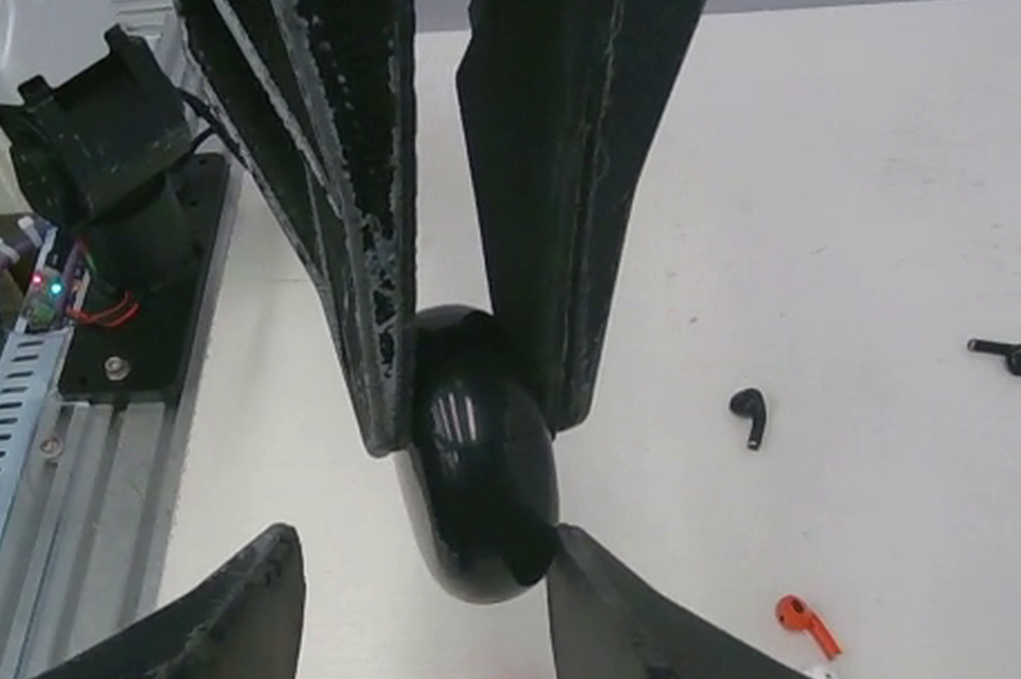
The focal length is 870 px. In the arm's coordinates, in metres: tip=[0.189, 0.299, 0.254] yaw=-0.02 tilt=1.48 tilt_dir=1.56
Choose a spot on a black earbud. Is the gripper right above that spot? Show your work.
Black earbud: at (747, 400)
Going straight down, the gripper lands at: (426, 542)
Gap right in the image: about 0.139 m
Gap up in the image: about 0.191 m
Image right, in the arm's axes = (cos(yaw), sin(yaw)) = (cos(-0.02), sin(-0.02)) = (1.000, -0.020)
Image up, in the arm's axes = (-sin(yaw), cos(yaw)) = (0.020, 1.000)
Move = gap right * image right + gap up * image up = 0.139 * (1.000, -0.020) + 0.191 * (0.020, 1.000) = (0.143, 0.188) m
New position = tip + move = (0.189, 0.299) + (0.143, 0.188) = (0.332, 0.487) m
Length of the move = sqrt(0.143^2 + 0.188^2) = 0.236 m
Lined up (within 0.02 m)? 0.236 >= 0.02, so no
